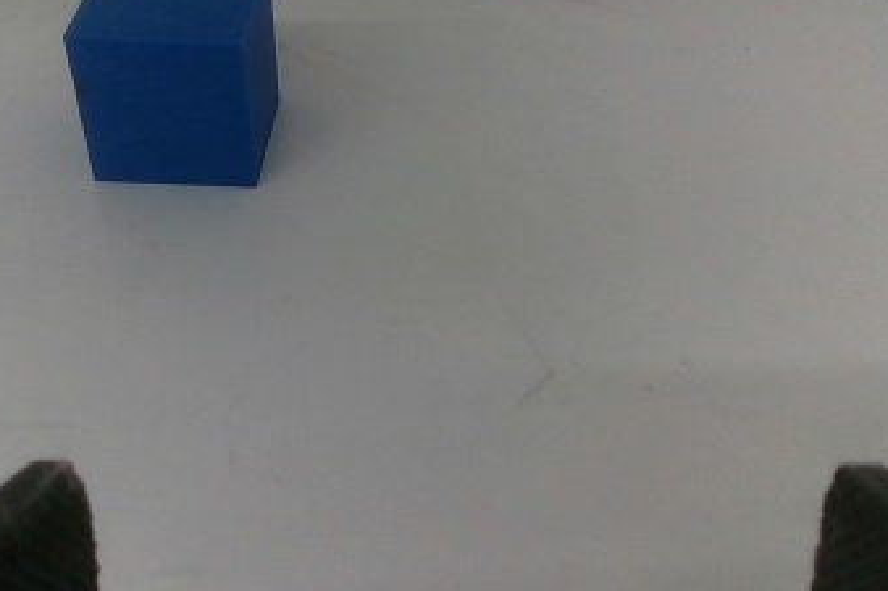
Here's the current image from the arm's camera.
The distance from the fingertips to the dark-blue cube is 248 mm.
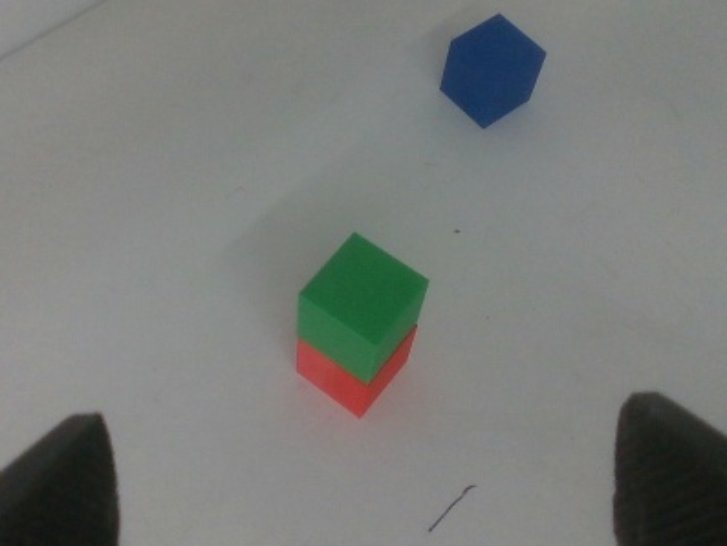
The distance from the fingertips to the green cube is 309 mm.
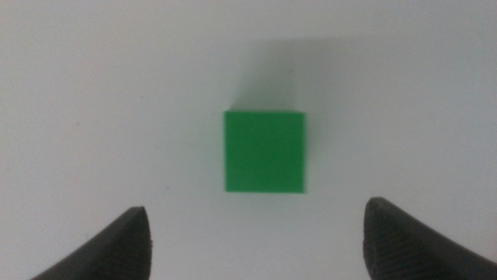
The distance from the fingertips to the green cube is 93 mm.
